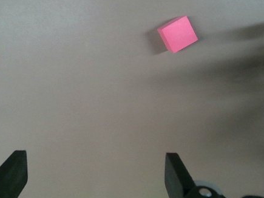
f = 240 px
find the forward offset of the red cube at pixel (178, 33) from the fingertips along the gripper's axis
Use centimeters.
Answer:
35.2 centimeters
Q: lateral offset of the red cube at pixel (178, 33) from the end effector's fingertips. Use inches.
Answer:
6.1 inches to the right
